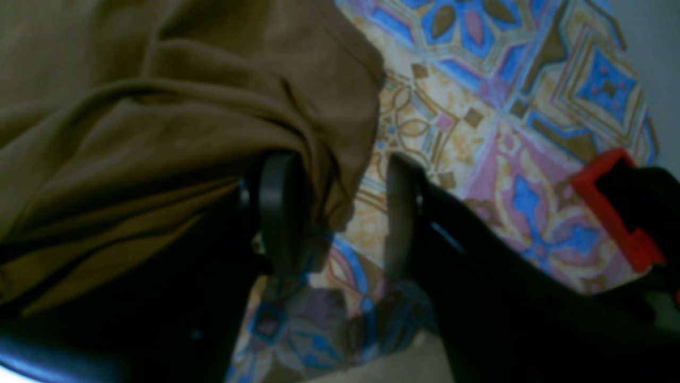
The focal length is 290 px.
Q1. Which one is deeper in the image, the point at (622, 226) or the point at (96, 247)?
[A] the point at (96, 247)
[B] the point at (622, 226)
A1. [B]

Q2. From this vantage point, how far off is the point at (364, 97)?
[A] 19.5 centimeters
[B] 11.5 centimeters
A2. [B]

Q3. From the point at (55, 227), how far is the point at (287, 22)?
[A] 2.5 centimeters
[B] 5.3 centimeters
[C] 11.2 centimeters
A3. [C]

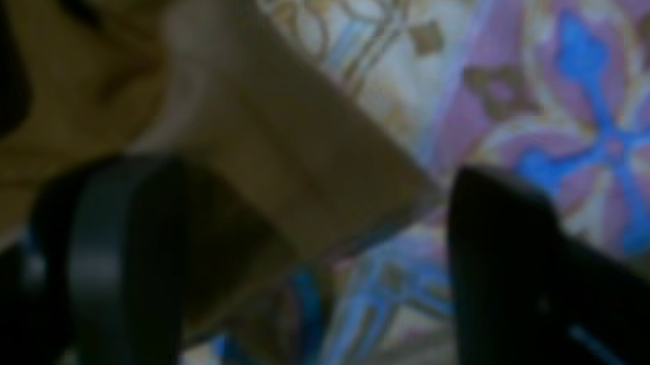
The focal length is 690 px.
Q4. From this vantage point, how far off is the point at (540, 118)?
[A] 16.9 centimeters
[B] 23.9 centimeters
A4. [A]

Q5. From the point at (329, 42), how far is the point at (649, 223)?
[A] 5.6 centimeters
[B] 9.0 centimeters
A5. [B]

